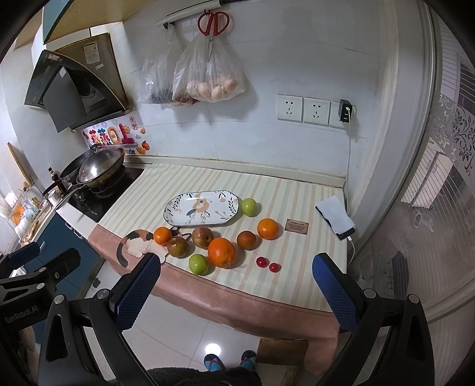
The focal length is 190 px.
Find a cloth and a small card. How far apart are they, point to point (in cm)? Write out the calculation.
Cloth: pixel (335, 215), depth ≈ 55.3 cm
Small card: pixel (297, 225), depth ≈ 57.2 cm
Gap in the image plane ≈ 14.0 cm
Depth gap = 57.2 - 55.3 = 1.9 cm
Distance = √(gap in the image plane² + depth gap²) = √(14.0² + 1.9²) = 14.1 cm
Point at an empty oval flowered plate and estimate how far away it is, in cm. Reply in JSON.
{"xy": [202, 207], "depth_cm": 66.7}
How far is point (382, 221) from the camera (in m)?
0.48
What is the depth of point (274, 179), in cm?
74.1
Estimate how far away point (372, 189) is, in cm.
46.9
